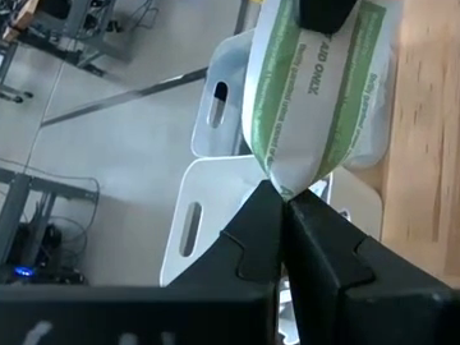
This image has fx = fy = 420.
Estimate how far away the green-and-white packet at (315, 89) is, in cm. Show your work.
Physical size ≈ 3.2 cm
Opposite edges: (248, 70), (373, 107)
Size in pixels = √((373 − 248)² + (107 − 70)²) = 130 px
Depth = focal length × physical size ÷ size in pixels = 420 × 3.2 ÷ 130 = 10.3 cm
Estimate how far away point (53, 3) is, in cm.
304.1
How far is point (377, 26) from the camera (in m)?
0.102
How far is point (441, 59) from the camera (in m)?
0.350
